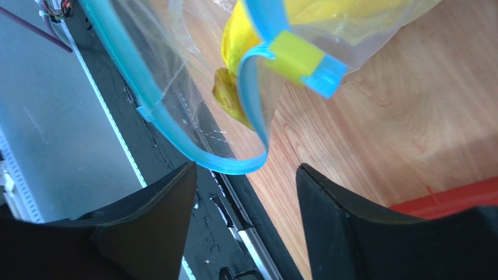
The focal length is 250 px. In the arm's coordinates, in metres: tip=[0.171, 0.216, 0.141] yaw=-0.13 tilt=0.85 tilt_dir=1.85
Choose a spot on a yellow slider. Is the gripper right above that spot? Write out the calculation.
Yellow slider: pixel (295, 58)
Spot straight below the gripper: (297, 141)
Offset right in the picture: about 0.045 m
Offset up in the picture: about 0.049 m
Picture right, in the arm's axes = (cos(yaw), sin(yaw)) = (cos(-0.13), sin(-0.13)) = (0.992, -0.130)
Picture up, in the arm's axes = (-sin(yaw), cos(yaw)) = (0.130, 0.992)
Move = offset right * picture right + offset up * picture up = 0.045 * (0.992, -0.130) + 0.049 * (0.130, 0.992) = (0.051, 0.043) m
New position = tip + move = (0.171, 0.216) + (0.051, 0.043) = (0.222, 0.259) m
Length of the move = sqrt(0.051^2 + 0.043^2) = 0.067 m
Lined up (within 0.02 m)? 0.067 >= 0.02, so no
